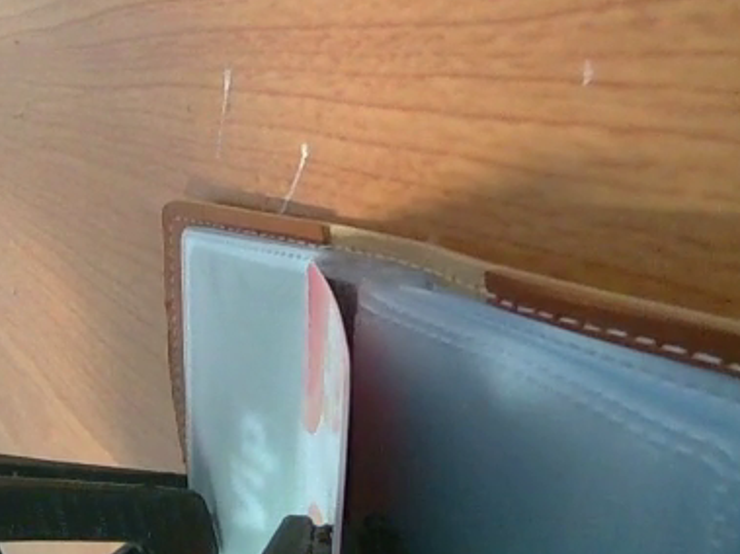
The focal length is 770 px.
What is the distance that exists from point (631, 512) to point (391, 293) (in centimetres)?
4.0

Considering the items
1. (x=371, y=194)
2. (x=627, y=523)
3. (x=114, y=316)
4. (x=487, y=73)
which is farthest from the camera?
(x=114, y=316)

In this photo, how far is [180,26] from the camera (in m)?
0.17

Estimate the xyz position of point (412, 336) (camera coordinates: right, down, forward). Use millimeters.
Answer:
(5, 8, 98)

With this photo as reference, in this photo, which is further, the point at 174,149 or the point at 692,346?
the point at 174,149

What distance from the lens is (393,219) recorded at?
0.370 ft

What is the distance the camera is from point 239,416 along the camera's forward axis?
0.14m

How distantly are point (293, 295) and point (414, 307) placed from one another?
0.03m

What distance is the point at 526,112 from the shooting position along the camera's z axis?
9.1 centimetres

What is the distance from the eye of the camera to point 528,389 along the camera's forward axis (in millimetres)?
83

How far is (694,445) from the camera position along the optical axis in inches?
2.70

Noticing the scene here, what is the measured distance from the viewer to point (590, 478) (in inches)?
3.06

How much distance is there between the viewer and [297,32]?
128 mm

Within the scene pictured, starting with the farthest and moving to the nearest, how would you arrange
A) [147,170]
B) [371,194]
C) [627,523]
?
[147,170], [371,194], [627,523]

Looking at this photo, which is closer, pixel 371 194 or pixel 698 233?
pixel 698 233

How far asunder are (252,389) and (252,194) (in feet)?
0.12

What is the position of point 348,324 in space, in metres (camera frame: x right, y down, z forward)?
(-0.003, 0.007, 0.109)

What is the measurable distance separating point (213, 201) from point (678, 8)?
0.11 m

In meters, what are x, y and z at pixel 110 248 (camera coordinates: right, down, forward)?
(-0.076, -0.008, 0.220)

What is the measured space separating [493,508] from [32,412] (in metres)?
0.29

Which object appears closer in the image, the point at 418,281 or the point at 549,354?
the point at 549,354

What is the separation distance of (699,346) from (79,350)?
0.23 metres

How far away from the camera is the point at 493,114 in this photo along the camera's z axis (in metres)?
0.10
